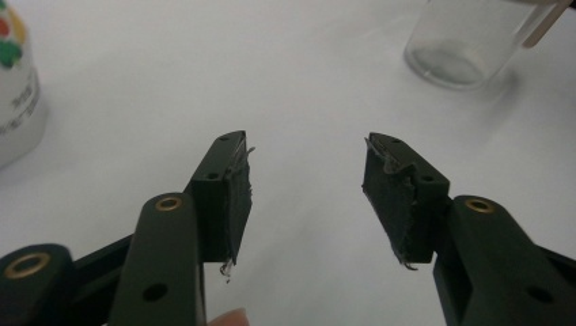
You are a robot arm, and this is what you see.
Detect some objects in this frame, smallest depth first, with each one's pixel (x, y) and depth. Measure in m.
1. white bottle: [22, 118], 0.163 m
2. clear plastic cup: [455, 44], 0.224 m

